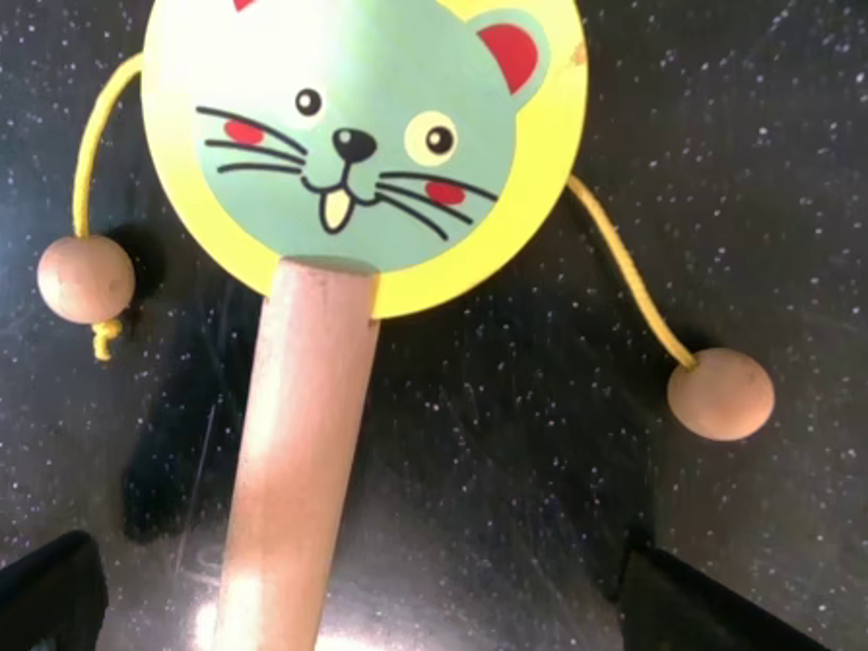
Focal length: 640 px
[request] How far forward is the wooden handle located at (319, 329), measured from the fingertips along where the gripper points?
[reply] The wooden handle located at (319, 329) is 0.6 cm ahead.
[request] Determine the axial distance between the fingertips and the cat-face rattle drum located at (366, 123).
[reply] 1.7 cm more.
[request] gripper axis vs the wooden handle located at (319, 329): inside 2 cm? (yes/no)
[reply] No.
